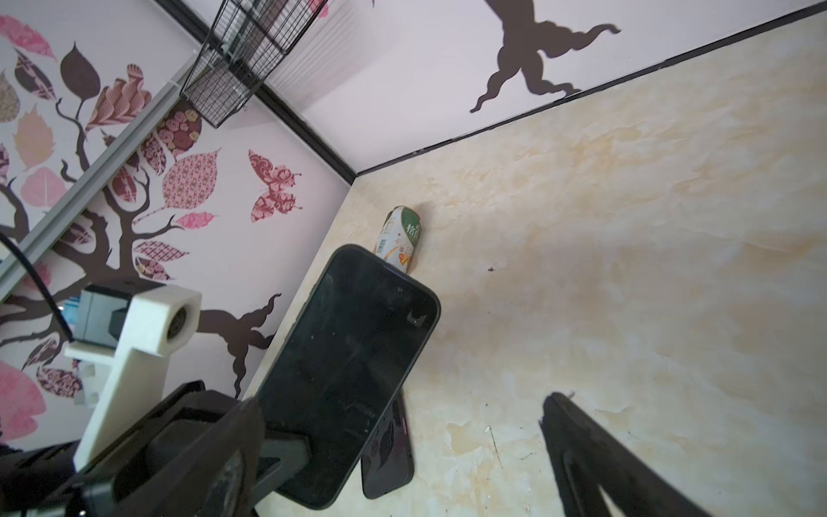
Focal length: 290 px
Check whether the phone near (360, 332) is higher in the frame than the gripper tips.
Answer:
yes
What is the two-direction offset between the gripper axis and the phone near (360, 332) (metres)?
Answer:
0.023 m to the left, 0.034 m down
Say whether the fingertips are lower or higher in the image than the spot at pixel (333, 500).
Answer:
higher
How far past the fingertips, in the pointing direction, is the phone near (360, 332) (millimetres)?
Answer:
71 mm
